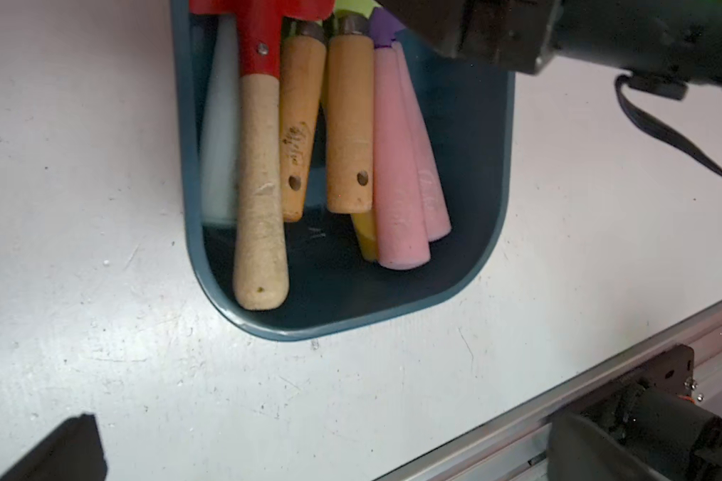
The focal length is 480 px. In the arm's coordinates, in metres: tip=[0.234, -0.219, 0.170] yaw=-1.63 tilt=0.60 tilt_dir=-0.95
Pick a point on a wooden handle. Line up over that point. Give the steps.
Wooden handle: pixel (258, 259)
Spot straight below the gripper: (201, 295)
Error right in the image ~ 0.022 m
Error up in the image ~ 0.010 m
Image right, in the arm's axes = (cos(yaw), sin(yaw)) = (cos(-1.63), sin(-1.63)) = (-0.059, -0.998)
Image up, in the arm's axes = (-sin(yaw), cos(yaw)) = (0.998, -0.059)
Move = error right * image right + error up * image up = 0.022 * (-0.059, -0.998) + 0.010 * (0.998, -0.059) = (0.009, -0.023) m
Goal = tip + move = (0.234, -0.219) + (0.009, -0.023) = (0.243, -0.242) m
Length of the move = sqrt(0.009**2 + (-0.023)**2) = 0.025 m
Lined up already (within 0.02 m)? 0.025 >= 0.02, so no
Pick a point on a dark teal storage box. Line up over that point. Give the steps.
Dark teal storage box: pixel (344, 292)
Spot straight below the gripper: (201, 295)
Error right in the image ~ 0.071 m
Error up in the image ~ -0.015 m
Image right, in the arm's axes = (cos(yaw), sin(yaw)) = (cos(-1.63), sin(-1.63)) = (-0.059, -0.998)
Image up, in the arm's axes = (-sin(yaw), cos(yaw)) = (0.998, -0.059)
Move = error right * image right + error up * image up = 0.071 * (-0.059, -0.998) + (-0.015) * (0.998, -0.059) = (-0.019, -0.070) m
Goal = tip + move = (0.234, -0.219) + (-0.019, -0.070) = (0.215, -0.289) m
Length of the move = sqrt((-0.019)**2 + (-0.070)**2) = 0.073 m
Lined up already (within 0.02 m)? 0.073 >= 0.02, so no
